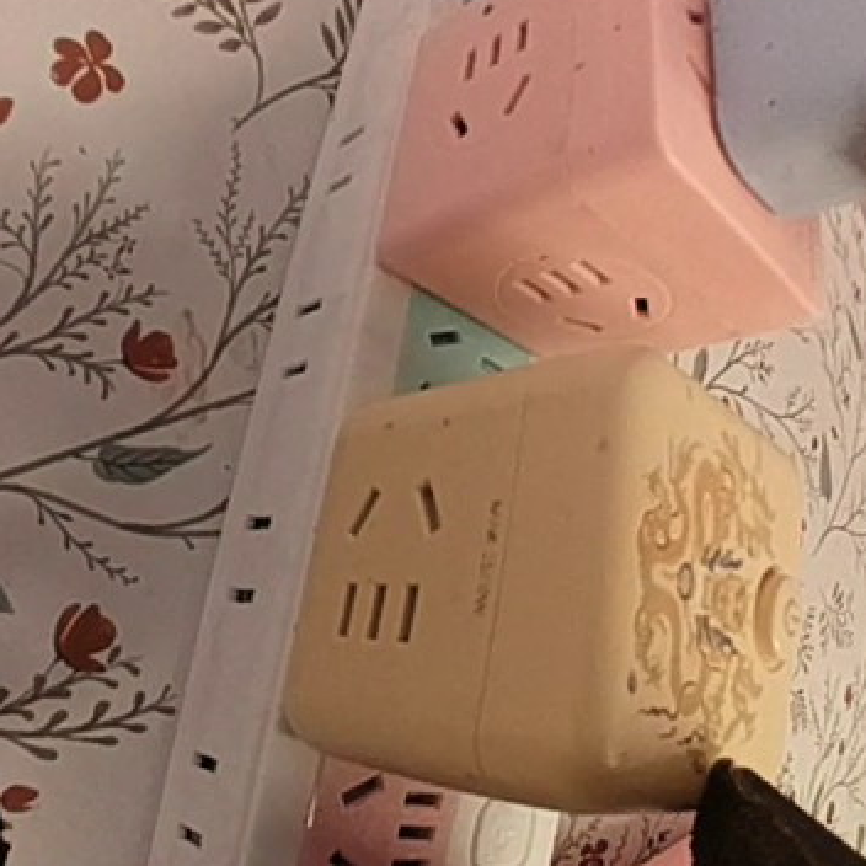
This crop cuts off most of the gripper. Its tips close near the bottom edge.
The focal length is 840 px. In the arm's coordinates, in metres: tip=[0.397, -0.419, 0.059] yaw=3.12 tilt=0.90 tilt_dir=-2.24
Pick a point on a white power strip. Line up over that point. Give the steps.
White power strip: pixel (239, 778)
Where the gripper would land: (214, 779)
Offset right in the picture ≈ 0.003 m
Offset up in the picture ≈ 0.000 m
Picture right, in the arm's axes = (cos(yaw), sin(yaw)) = (cos(3.12), sin(3.12)) = (-1.000, 0.022)
Picture up, in the arm's axes = (-sin(yaw), cos(yaw)) = (-0.022, -1.000)
Move = offset right × picture right + offset up × picture up = 0.003 × (-1.000, 0.022) + 0.000 × (-0.022, -1.000) = (-0.003, 0.000) m
Goal = tip + move = (0.397, -0.419) + (-0.003, 0.000) = (0.394, -0.419) m
Distance to move = √((-0.003)² + 0.000²) = 0.003 m
Lined up before the move (within 0.02 m)? 0.003 < 0.02, so yes
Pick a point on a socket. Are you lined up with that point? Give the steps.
Socket: pixel (567, 205)
Where the gripper would land: (214, 779)
Offset right in the picture ≈ 0.029 m
Offset up in the picture ≈ 0.084 m
Picture right, in the arm's axes = (cos(yaw), sin(yaw)) = (cos(3.12), sin(3.12)) = (-1.000, 0.022)
Picture up, in the arm's axes = (-sin(yaw), cos(yaw)) = (-0.022, -1.000)
Move = offset right × picture right + offset up × picture up = 0.029 × (-1.000, 0.022) + 0.084 × (-0.022, -1.000) = (-0.031, -0.083) m
Goal = tip + move = (0.397, -0.419) + (-0.031, -0.083) = (0.366, -0.502) m
Distance to move = √((-0.031)² + (-0.083)²) = 0.089 m
Lined up (within 0.02 m)? 0.089 ≥ 0.02, so no
